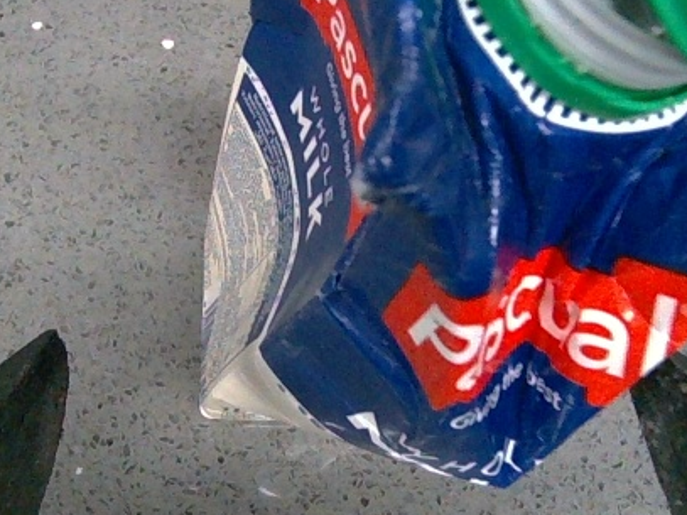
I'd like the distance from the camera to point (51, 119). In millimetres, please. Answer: 246 mm
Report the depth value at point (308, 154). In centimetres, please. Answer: 13.0 cm
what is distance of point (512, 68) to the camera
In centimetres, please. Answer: 6.3 cm
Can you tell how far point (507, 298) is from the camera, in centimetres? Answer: 8.0 cm
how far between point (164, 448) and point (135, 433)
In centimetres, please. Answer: 1.0 cm
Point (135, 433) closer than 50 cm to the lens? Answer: Yes
